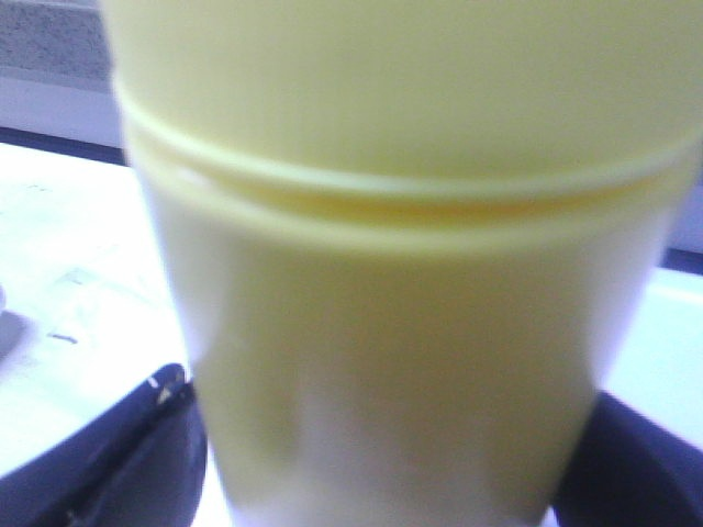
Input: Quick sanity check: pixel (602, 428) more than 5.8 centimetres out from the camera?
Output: yes
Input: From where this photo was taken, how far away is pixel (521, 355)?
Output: approximately 10.7 centimetres
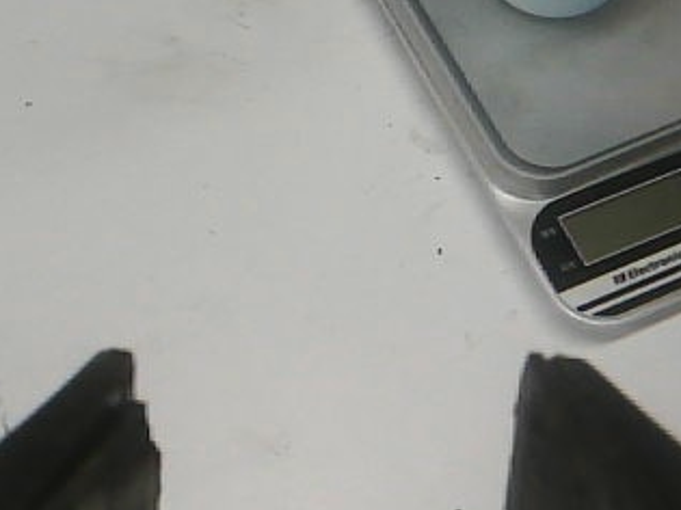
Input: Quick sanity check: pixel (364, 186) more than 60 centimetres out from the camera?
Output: no
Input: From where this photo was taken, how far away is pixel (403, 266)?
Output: approximately 40.0 centimetres
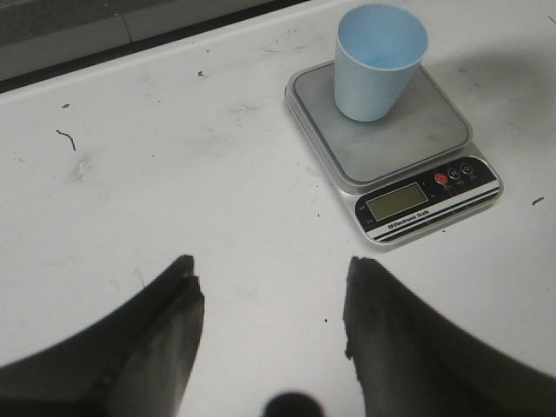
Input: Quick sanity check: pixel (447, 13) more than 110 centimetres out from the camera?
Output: no
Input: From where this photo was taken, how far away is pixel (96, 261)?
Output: approximately 37.6 centimetres
